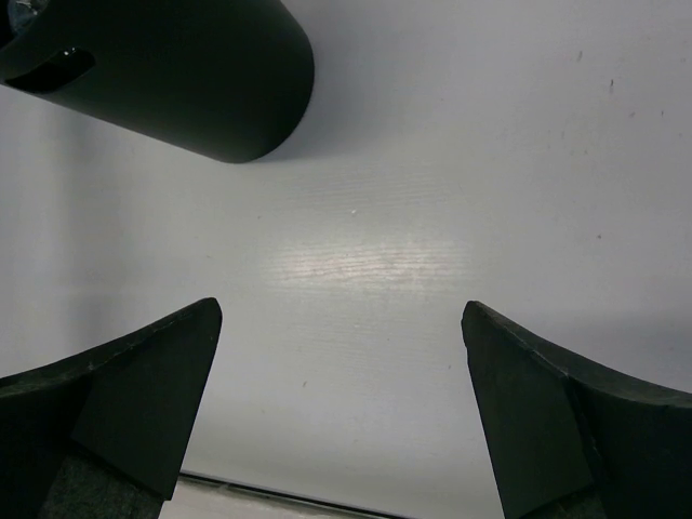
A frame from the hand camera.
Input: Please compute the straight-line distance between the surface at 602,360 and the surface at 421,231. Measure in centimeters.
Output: 17.9 cm.
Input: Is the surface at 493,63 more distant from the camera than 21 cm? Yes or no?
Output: Yes.
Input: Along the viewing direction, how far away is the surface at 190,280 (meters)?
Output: 0.481 m.
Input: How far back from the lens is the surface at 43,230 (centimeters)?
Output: 58.3 cm.
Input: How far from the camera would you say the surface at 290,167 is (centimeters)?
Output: 44.2 cm.
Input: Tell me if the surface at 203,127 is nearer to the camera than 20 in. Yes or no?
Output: Yes.
